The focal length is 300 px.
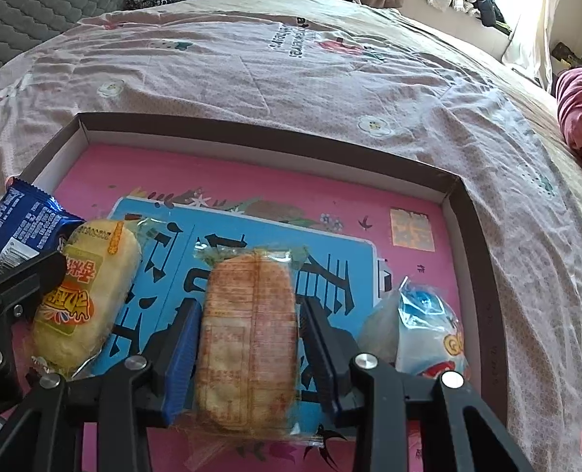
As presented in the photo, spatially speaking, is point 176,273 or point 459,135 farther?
point 459,135

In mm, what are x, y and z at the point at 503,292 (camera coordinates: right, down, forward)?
(155, 40, 171)

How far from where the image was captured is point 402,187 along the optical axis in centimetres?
20.3

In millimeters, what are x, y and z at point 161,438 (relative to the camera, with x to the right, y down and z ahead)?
(-54, 91, 99)

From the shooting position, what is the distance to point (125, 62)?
288mm

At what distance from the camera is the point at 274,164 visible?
20.3cm

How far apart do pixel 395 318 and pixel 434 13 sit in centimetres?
264.0

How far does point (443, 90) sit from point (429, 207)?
28.2 cm

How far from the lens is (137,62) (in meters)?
0.29

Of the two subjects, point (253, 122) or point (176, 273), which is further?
point (253, 122)

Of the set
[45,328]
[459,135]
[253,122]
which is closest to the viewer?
[45,328]

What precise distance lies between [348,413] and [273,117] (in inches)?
9.11

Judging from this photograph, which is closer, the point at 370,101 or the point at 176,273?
the point at 176,273

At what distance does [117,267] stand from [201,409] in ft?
0.24

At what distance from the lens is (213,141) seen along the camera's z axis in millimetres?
196

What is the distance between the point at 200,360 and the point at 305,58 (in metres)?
0.37

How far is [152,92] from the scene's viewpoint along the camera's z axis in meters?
0.24

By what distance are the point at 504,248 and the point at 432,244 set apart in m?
0.08

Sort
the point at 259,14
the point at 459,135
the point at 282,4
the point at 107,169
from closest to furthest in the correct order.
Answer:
the point at 107,169 → the point at 459,135 → the point at 259,14 → the point at 282,4

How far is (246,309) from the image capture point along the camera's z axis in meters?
0.12

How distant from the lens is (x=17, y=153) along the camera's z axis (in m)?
0.18

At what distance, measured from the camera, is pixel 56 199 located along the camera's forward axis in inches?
6.36

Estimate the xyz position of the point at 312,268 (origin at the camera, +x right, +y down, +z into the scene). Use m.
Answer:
(0.012, 0.018, 0.164)
